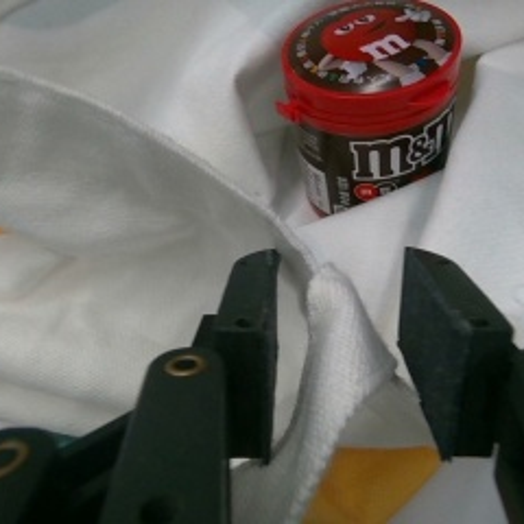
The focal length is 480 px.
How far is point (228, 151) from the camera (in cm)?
18.6
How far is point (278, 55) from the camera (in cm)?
19.0
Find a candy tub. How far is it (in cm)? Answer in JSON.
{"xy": [370, 99], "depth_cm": 15.2}
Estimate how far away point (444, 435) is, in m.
0.080
